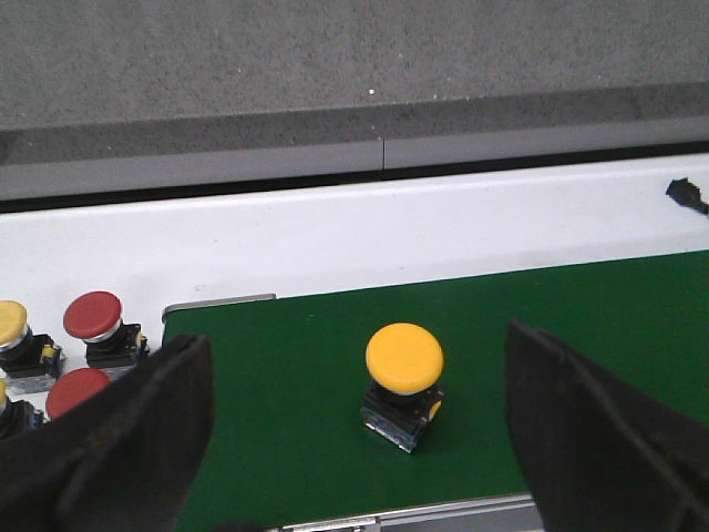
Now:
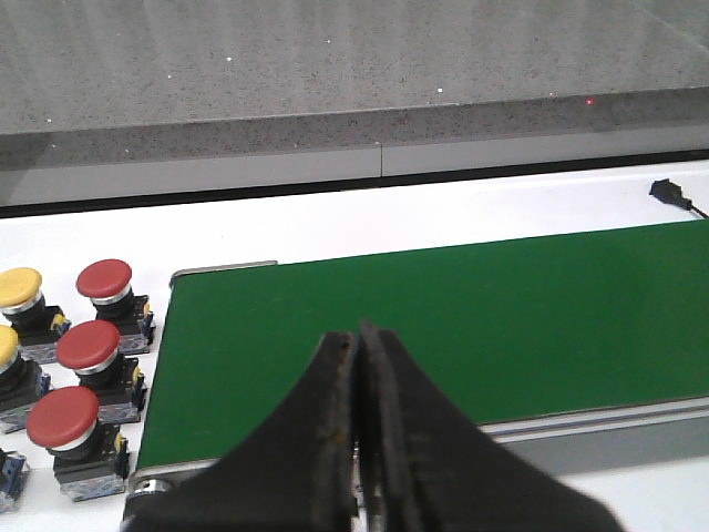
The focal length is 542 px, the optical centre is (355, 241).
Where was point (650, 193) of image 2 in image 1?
[667, 193]
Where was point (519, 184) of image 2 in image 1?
[529, 178]
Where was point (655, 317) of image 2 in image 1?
[670, 371]
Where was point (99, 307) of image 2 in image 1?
[89, 344]
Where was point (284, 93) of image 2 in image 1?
[278, 81]
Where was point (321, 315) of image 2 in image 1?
[322, 362]
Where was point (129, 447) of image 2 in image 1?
hidden
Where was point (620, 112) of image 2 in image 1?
[643, 105]
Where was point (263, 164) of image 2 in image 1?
[256, 158]
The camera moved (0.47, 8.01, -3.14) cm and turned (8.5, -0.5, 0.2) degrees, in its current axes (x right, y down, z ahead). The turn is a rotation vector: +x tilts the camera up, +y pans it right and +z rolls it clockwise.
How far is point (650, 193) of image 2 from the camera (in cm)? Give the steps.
Same point in image 1: (667, 193)
Lens distortion: small
Corrected for the turn = (667, 193) rotated by (-8.5, 0.5, -0.2) degrees = (673, 272)
Shift in y = 272 - 193 = 79 px
Pixels from centre = 272 - 241 = 31 px
Depth = (focal length * move down - pixels from centre * move ahead) / shift = (542 * 8.01 - 31 * (-3.14)) / 79 = (4341.42 - (-97.34)) / 79 = 4438.76 / 79 = 56.2 cm
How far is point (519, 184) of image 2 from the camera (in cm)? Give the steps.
Same point in image 1: (529, 178)
Lens distortion: small
Corrected for the turn = (529, 178) rotated by (-8.5, 0.5, -0.2) degrees = (533, 258)
Shift in y = 258 - 184 = 74 px
Pixels from centre = 258 - 241 = 17 px
Depth = (focal length * move down - pixels from centre * move ahead) / shift = (542 * 8.01 - 17 * (-3.14)) / 74 = (4341.42 - (-53.38)) / 74 = 4394.8 / 74 = 59.4 cm
